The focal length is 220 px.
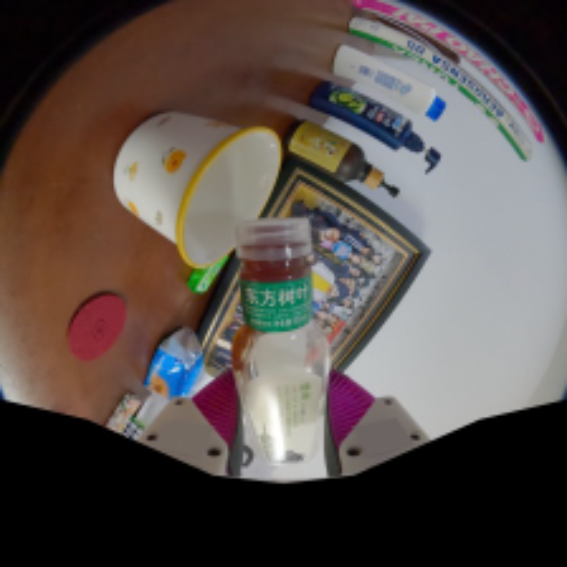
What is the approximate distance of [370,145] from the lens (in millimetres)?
413

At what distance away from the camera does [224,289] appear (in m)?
0.438

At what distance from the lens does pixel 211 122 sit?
0.309 feet

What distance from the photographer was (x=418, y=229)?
434 millimetres

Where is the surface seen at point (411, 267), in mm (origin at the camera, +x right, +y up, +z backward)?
(257, 31, -397)

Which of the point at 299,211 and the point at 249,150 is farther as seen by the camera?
the point at 299,211

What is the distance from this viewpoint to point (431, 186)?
40.4cm

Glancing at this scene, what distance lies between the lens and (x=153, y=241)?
0.194 meters

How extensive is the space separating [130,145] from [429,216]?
1.813 feet

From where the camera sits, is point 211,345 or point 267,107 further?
point 211,345

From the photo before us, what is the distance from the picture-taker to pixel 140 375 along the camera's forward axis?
307mm

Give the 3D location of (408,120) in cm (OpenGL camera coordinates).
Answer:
(20.2, 26.4, -23.8)

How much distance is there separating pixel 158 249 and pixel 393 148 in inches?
14.28

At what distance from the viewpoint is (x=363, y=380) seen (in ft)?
1.756

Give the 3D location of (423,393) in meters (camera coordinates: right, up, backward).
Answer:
(0.428, -0.343, -0.512)

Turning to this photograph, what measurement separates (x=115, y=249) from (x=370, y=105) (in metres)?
0.390

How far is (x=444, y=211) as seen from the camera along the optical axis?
410 mm

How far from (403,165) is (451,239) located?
0.700 ft

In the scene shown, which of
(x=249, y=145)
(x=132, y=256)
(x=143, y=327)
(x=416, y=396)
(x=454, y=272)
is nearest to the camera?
(x=249, y=145)

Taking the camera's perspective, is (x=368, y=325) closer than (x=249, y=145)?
No

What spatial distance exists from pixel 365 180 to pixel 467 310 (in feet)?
1.506

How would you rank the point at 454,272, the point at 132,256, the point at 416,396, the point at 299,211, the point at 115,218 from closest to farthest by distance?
the point at 115,218
the point at 132,256
the point at 299,211
the point at 454,272
the point at 416,396

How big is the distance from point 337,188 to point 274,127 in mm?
164
